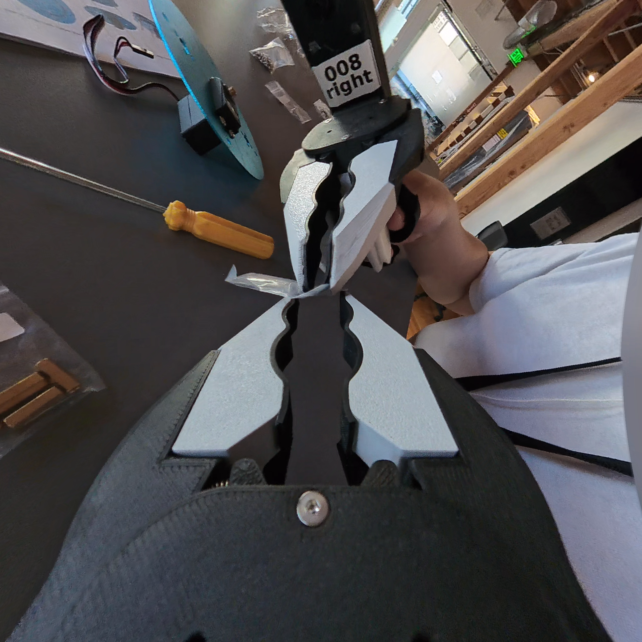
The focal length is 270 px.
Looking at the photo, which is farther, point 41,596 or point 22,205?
point 22,205

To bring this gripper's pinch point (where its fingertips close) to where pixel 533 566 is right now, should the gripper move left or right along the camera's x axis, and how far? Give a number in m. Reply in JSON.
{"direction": "right", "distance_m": 0.037}

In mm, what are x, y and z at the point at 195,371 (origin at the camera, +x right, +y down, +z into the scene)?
(-40, 16, 86)

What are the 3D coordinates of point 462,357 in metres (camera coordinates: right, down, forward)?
(0.134, 0.034, 0.255)

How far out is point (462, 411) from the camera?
2.85 inches

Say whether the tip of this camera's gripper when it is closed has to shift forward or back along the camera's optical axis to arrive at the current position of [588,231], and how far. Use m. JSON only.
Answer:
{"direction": "forward", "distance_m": 3.857}

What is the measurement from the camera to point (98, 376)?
0.112m

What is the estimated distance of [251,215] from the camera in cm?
21.9

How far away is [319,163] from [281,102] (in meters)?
0.262

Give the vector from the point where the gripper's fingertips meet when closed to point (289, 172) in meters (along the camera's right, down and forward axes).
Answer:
(-0.021, -0.088, 0.033)

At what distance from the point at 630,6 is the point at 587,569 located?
531.6 centimetres

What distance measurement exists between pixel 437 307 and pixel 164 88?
3.423m

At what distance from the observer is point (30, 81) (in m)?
0.154

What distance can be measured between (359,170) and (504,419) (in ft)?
0.663

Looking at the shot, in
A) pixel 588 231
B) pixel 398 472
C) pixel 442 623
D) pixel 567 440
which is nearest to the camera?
pixel 442 623

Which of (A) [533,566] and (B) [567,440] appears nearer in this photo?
(A) [533,566]

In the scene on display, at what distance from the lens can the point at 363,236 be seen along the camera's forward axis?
0.130 meters

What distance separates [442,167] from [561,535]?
5.184 m

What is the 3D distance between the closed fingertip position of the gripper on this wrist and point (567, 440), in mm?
178

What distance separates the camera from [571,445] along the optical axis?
0.540 feet

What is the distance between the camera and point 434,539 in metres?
0.046

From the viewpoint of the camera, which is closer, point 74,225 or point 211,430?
point 211,430

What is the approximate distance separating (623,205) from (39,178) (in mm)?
5913

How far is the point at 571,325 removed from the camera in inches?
8.09

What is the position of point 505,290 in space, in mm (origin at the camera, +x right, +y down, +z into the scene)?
(197, -32, 288)

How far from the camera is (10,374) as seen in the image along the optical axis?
0.319ft

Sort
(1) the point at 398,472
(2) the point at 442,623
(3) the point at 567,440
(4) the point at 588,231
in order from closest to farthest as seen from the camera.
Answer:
(2) the point at 442,623 < (1) the point at 398,472 < (3) the point at 567,440 < (4) the point at 588,231
